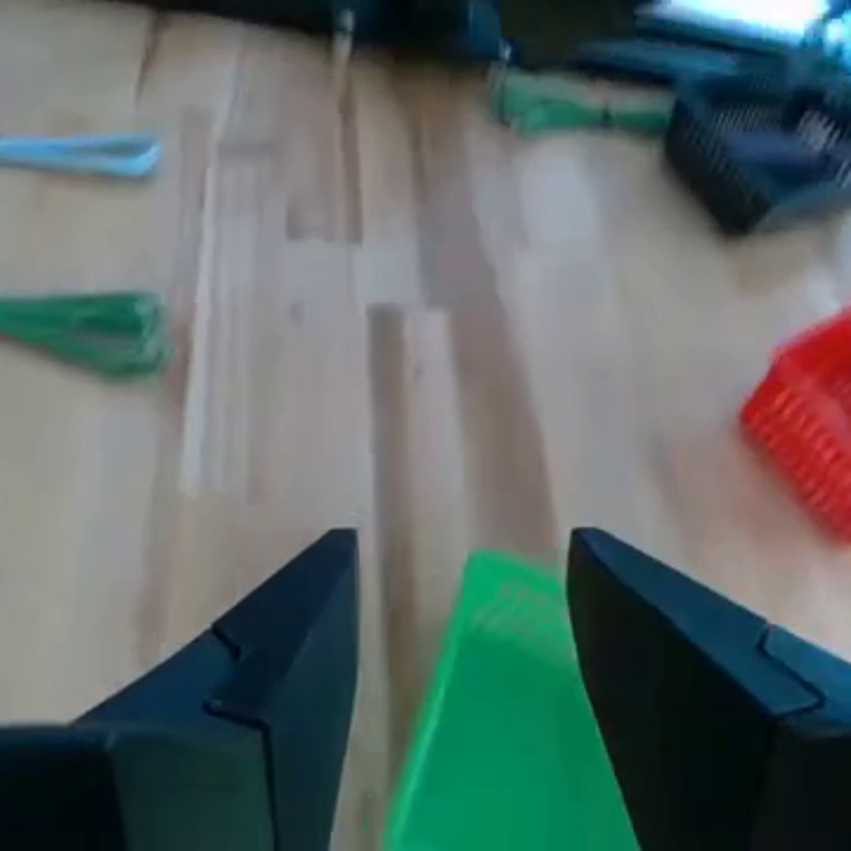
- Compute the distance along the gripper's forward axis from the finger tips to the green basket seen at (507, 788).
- Approximately 13.6 cm.
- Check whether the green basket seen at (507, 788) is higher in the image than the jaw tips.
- No.
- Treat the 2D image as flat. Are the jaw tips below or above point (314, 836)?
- Above.
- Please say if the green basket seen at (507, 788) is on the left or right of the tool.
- Right.
